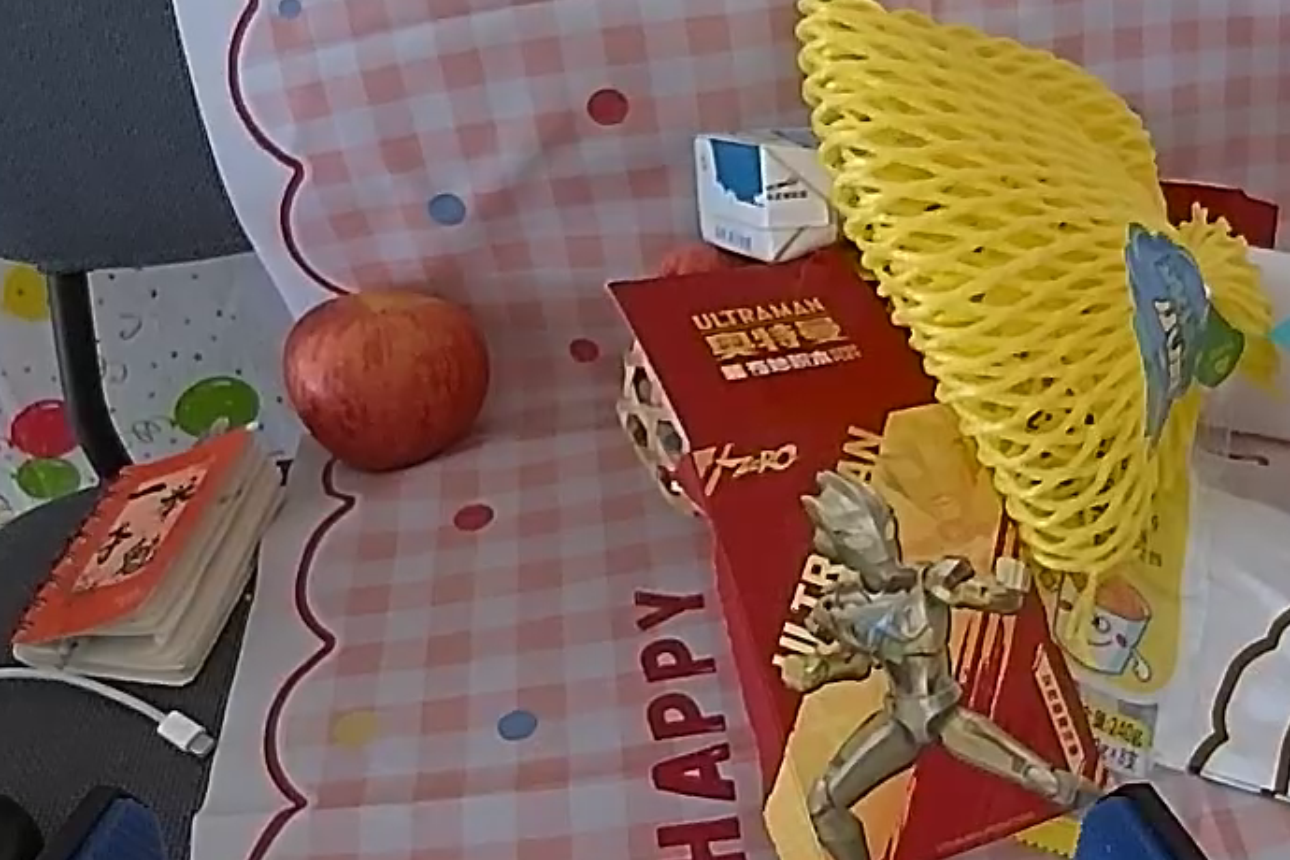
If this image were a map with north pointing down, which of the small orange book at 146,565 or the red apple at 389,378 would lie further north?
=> The small orange book.
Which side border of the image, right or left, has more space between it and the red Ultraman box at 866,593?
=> Left.
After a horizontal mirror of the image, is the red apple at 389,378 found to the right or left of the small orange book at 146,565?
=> Left.
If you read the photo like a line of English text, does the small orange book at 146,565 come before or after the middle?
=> Before.
